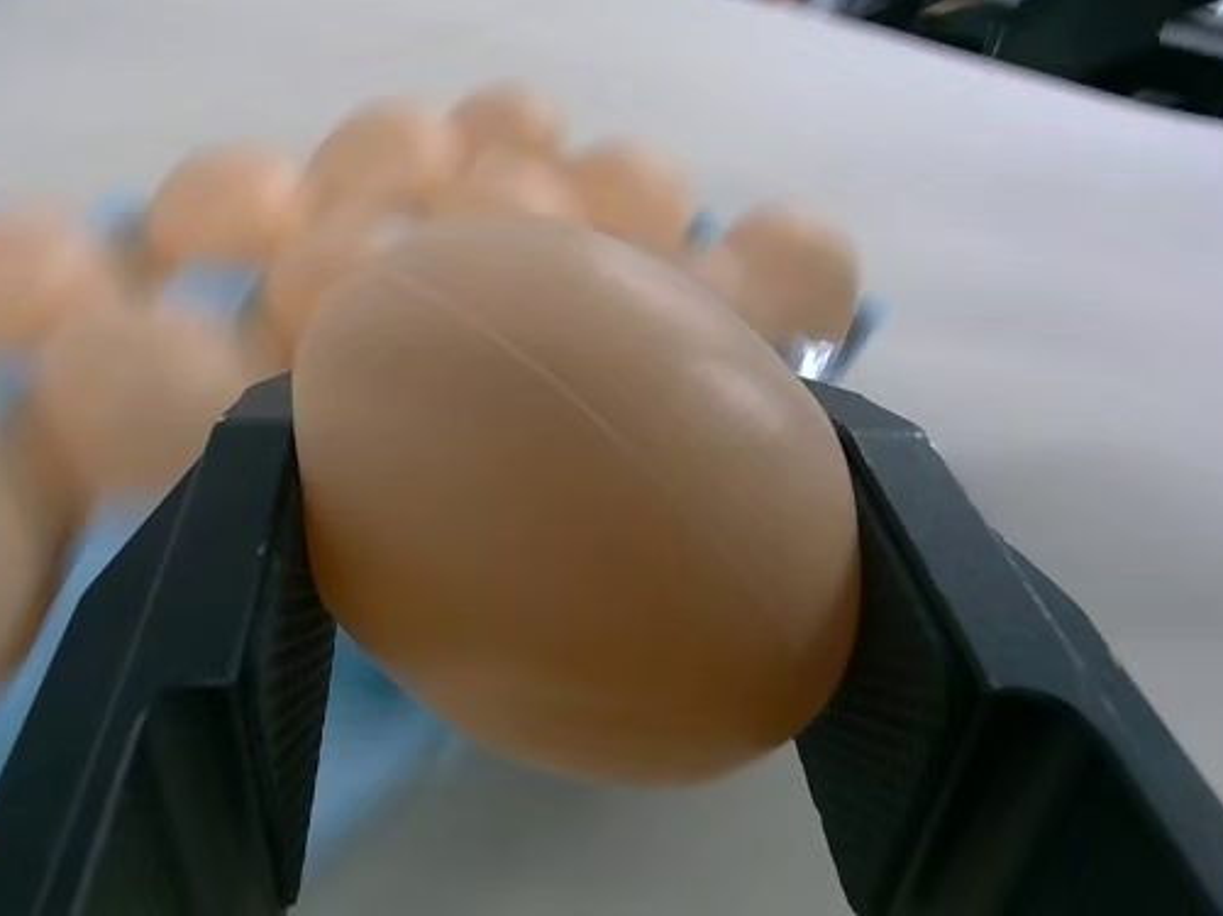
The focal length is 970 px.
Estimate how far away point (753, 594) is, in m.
0.067
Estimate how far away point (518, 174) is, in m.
0.232
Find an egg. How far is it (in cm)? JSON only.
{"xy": [582, 501], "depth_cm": 6.8}
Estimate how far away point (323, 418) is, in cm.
7.6
